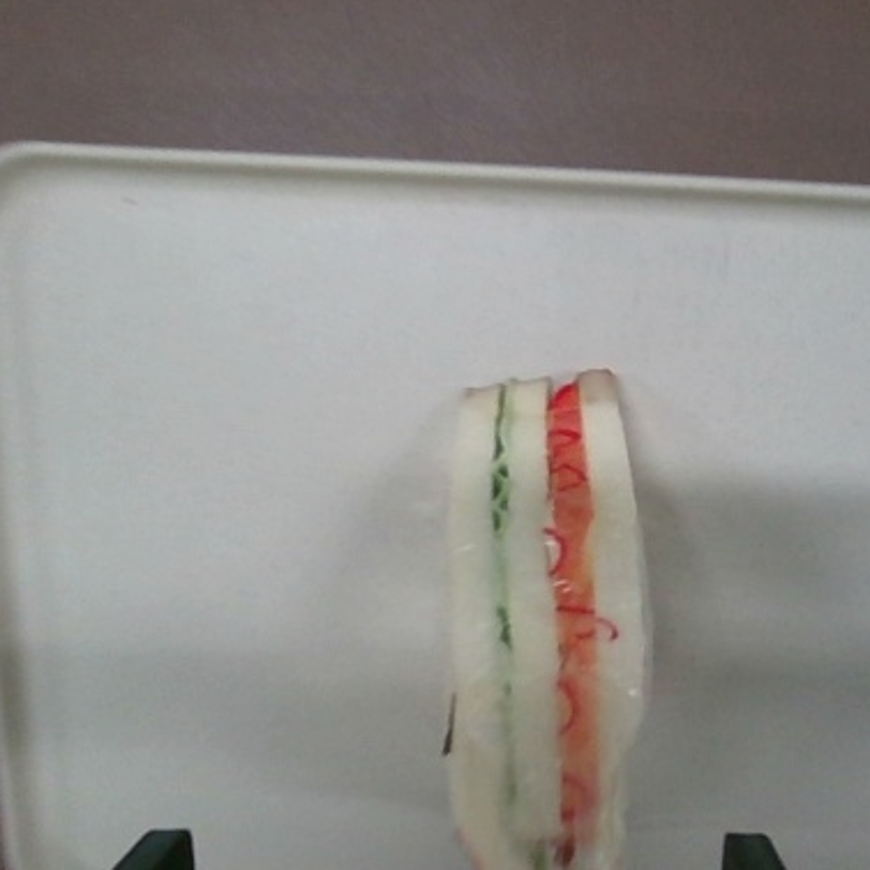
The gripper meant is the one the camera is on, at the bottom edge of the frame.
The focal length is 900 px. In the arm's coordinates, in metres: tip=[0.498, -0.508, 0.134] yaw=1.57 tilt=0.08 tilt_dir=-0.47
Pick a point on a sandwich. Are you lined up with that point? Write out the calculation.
Sandwich: at (545, 665)
Going straight down, the gripper lands at: (486, 734)
Offset right in the image ≈ 0.014 m
Offset up in the image ≈ 0.014 m
Image right, in the arm's axes = (cos(yaw), sin(yaw)) = (cos(1.57), sin(1.57)) = (0.001, 1.000)
Image up, in the arm's axes = (-sin(yaw), cos(yaw)) = (-1.000, 0.001)
Move = offset right * image right + offset up * image up = 0.014 * (0.001, 1.000) + 0.014 * (-1.000, 0.001) = (-0.014, 0.014) m
Target = tip + move = (0.498, -0.508) + (-0.014, 0.014) = (0.484, -0.494) m
Length of the move = sqrt((-0.014)^2 + 0.014^2) = 0.01980 m
Lined up (within 0.02 m)? 0.01980 < 0.02, so yes
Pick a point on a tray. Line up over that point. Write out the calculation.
Tray: at (201, 455)
Going straight down, the gripper lands at: (486, 734)
Offset right in the image ≈ -0.096 m
Offset up in the image ≈ 0.056 m
Image right, in the arm's axes = (cos(yaw), sin(yaw)) = (cos(1.57), sin(1.57)) = (0.001, 1.000)
Image up, in the arm's axes = (-sin(yaw), cos(yaw)) = (-1.000, 0.001)
Move = offset right * image right + offset up * image up = -0.096 * (0.001, 1.000) + 0.056 * (-1.000, 0.001) = (-0.056, -0.096) m
Target = tip + move = (0.498, -0.508) + (-0.056, -0.096) = (0.442, -0.604) m
Length of the move = sqrt((-0.056)^2 + (-0.096)^2) = 0.111 m
Lined up before the move (within 0.02 m)? 0.111 >= 0.02, so no
